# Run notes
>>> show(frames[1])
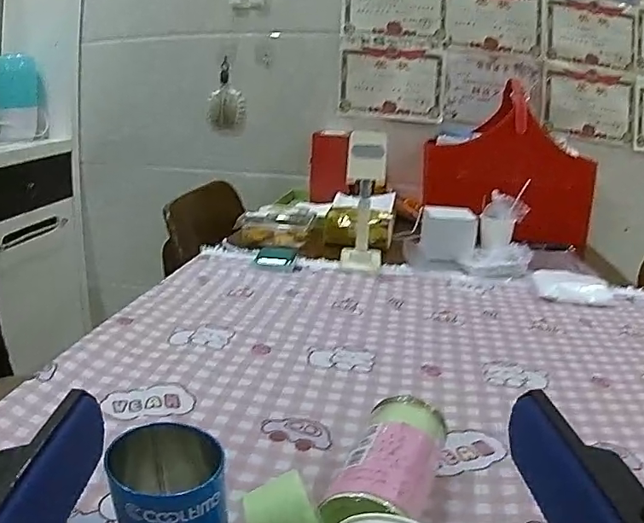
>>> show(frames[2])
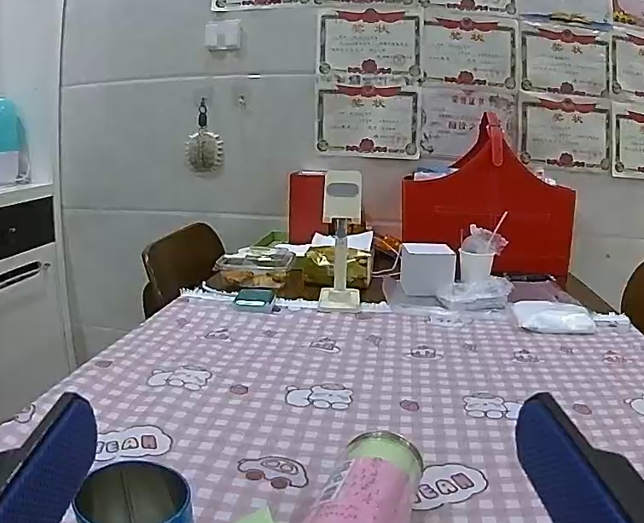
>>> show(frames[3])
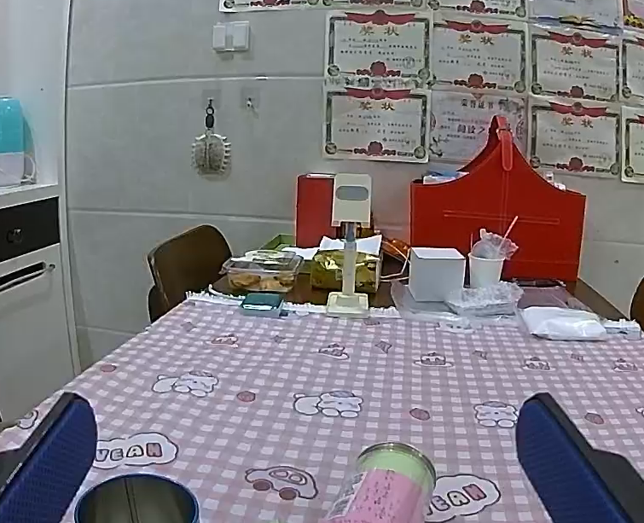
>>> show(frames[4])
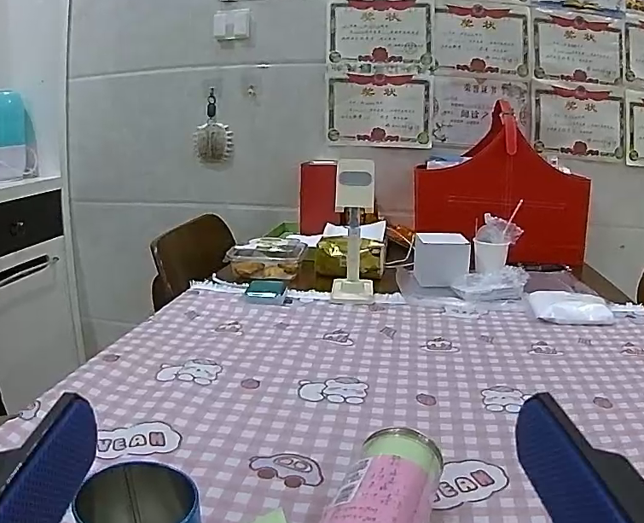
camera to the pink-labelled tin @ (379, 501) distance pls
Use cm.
30.5 cm
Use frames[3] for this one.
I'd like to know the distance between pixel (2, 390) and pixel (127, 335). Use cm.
45.5 cm
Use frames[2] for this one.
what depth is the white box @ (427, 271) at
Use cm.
99.2 cm
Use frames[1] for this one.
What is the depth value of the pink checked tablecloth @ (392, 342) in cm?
66.2 cm
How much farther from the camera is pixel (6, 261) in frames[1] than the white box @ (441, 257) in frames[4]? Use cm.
30.0 cm
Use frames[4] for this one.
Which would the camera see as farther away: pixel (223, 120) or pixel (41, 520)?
Pixel (223, 120)
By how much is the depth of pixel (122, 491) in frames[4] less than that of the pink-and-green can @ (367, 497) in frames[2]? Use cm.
7.4 cm
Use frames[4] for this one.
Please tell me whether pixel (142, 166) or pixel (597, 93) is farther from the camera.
Pixel (142, 166)
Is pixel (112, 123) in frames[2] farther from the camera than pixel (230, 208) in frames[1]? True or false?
True
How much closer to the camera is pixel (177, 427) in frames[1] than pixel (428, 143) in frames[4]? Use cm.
103.5 cm
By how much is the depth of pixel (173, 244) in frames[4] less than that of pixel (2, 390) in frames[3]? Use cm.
24.9 cm
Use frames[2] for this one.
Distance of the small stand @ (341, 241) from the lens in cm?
92.2 cm
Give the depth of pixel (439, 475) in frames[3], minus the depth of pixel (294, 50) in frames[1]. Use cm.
-88.0 cm
